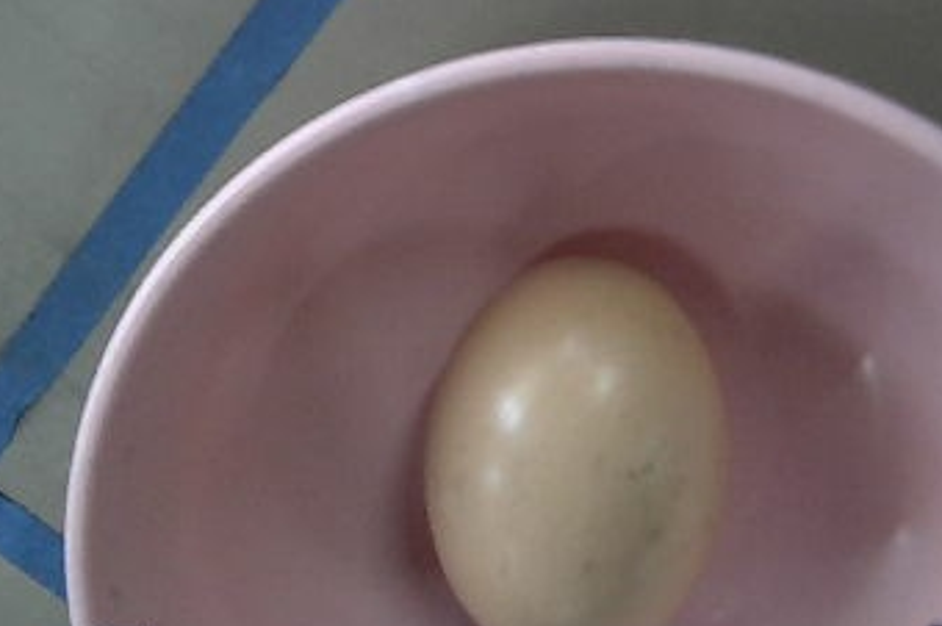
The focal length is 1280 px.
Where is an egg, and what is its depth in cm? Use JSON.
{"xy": [574, 444], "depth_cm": 18.5}
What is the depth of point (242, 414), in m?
0.186
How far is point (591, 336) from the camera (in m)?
0.189
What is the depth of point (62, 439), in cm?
22.0
